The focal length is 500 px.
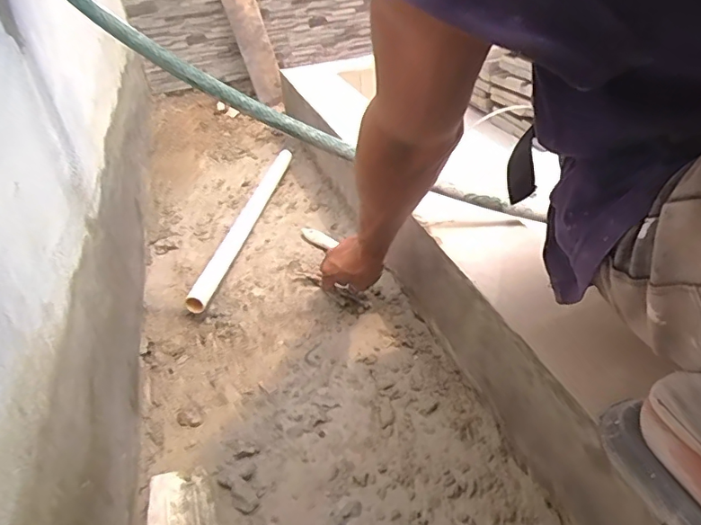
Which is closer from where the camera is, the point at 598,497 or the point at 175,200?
the point at 598,497

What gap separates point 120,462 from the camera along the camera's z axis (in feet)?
1.67

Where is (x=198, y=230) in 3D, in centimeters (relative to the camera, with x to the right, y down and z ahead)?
(-29.5, -6.2, 97.0)

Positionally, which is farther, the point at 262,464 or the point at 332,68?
the point at 332,68

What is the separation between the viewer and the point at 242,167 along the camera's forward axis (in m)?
1.20

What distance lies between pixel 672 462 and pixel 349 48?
5.201 feet

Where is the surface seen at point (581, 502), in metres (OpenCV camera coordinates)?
(0.202, 0.211, 0.440)

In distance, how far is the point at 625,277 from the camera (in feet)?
1.01

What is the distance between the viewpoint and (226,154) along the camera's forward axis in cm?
126.8

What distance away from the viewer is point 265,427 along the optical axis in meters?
0.60

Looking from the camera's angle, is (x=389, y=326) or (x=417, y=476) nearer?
(x=417, y=476)

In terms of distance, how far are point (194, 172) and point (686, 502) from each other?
1.10m

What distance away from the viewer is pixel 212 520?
0.51 meters

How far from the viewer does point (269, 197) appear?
41.62 inches

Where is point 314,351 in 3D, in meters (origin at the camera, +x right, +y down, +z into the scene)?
(-0.051, 0.124, 0.702)

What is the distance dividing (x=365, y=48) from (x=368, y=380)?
1.32 m

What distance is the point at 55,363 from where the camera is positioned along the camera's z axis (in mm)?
415

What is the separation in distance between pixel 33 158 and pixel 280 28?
4.048 ft

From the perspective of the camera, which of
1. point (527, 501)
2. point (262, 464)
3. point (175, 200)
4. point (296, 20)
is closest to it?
point (527, 501)

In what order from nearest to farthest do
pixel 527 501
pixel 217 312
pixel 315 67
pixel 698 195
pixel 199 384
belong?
pixel 698 195
pixel 527 501
pixel 199 384
pixel 217 312
pixel 315 67

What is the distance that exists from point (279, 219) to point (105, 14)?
52.8 centimetres

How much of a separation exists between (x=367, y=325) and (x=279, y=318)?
14.1cm

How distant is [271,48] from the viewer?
1.55 metres
